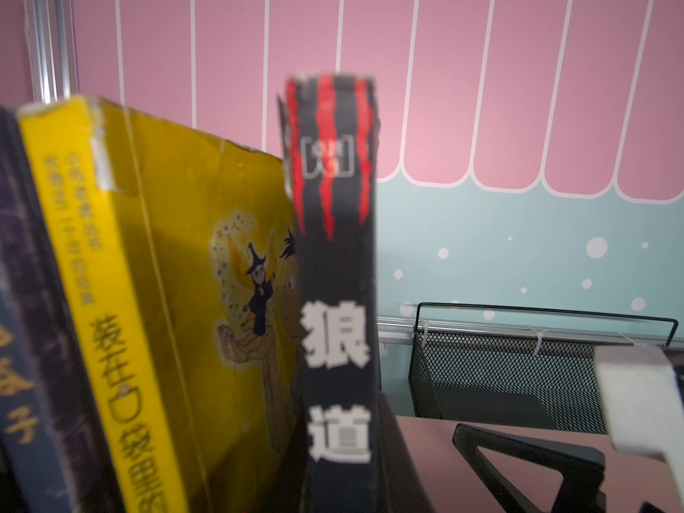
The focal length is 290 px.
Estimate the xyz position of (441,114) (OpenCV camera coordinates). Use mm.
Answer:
(147, -195, 413)

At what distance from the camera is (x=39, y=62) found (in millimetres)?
388

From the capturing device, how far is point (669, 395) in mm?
92

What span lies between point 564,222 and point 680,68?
9.52 inches

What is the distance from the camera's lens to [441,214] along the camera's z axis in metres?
0.439

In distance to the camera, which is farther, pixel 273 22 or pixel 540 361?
pixel 540 361

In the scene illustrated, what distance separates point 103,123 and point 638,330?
620mm

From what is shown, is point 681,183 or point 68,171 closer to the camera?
point 68,171

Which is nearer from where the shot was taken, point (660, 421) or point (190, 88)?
point (660, 421)

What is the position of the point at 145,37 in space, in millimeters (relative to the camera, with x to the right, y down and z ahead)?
(-281, -293, 405)

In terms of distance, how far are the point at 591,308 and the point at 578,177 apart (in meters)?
0.194

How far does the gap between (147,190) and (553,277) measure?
53.7 centimetres

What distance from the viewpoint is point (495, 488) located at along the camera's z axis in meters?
0.187

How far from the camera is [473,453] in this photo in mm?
196

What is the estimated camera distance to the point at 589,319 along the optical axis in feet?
1.443

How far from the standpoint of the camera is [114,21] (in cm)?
40.2

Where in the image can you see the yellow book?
[179, 275]

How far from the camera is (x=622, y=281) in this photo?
0.438m
